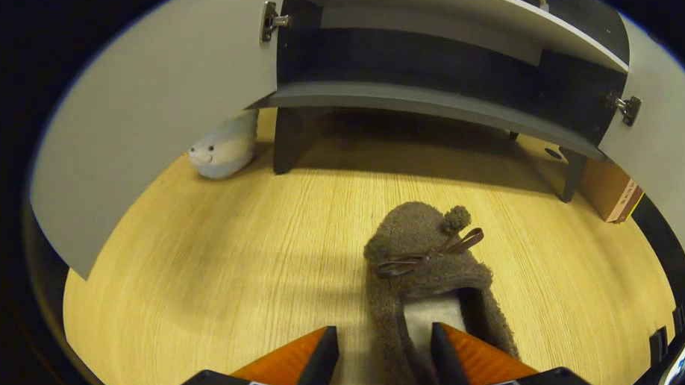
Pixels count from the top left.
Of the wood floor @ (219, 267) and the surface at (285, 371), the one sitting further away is the wood floor @ (219, 267).
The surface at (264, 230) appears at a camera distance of 0.25 meters.
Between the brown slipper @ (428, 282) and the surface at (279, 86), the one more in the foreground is the brown slipper @ (428, 282).
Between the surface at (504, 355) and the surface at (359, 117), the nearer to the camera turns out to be the surface at (504, 355).
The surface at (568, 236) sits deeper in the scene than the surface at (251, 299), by 0.04 meters.
